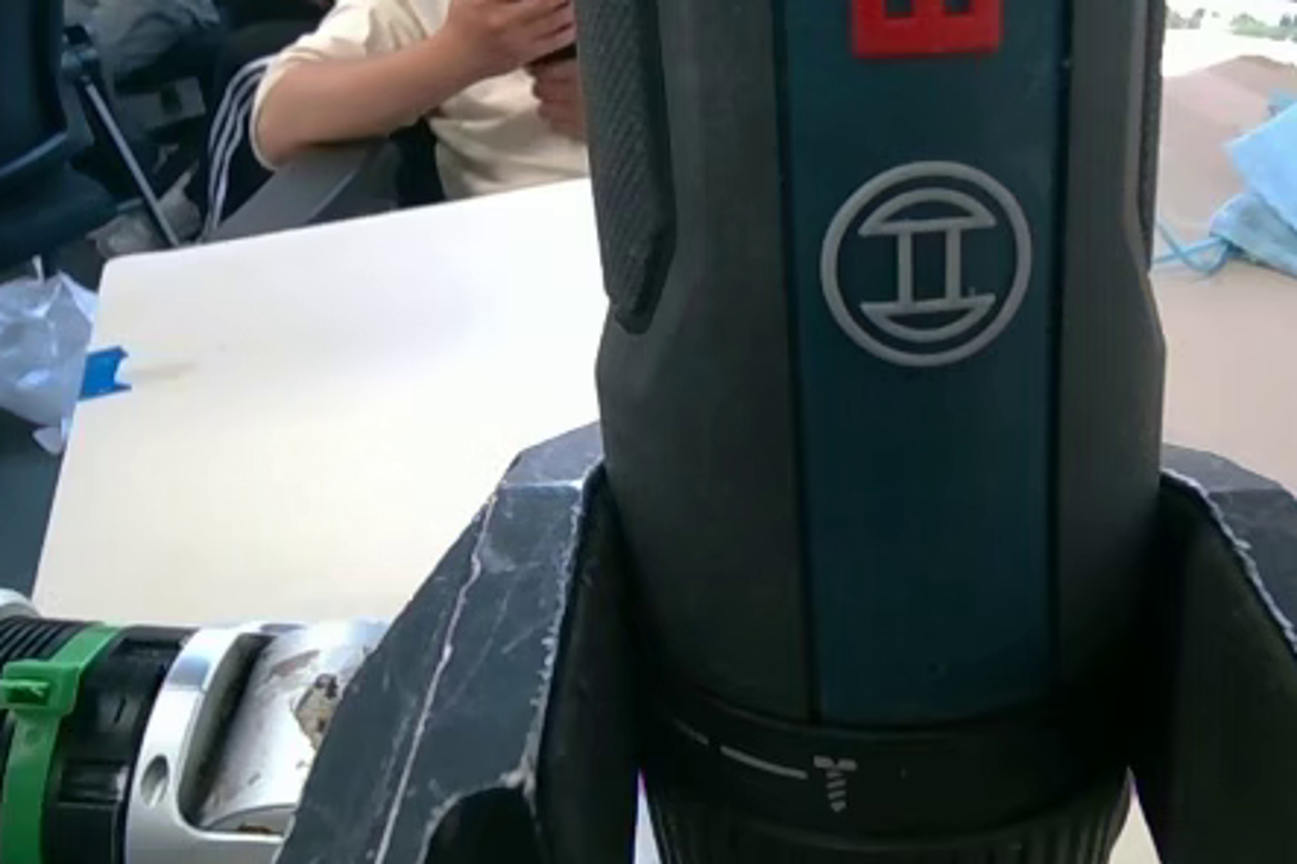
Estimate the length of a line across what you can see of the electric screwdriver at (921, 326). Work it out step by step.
True size ≈ 3.3 cm
Endpoints: (610, 326), (1155, 326)
Size in the image = 1155 − 610 = 545 px
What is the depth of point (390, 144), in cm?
104.1
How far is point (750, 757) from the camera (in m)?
0.074
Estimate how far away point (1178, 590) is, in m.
0.076
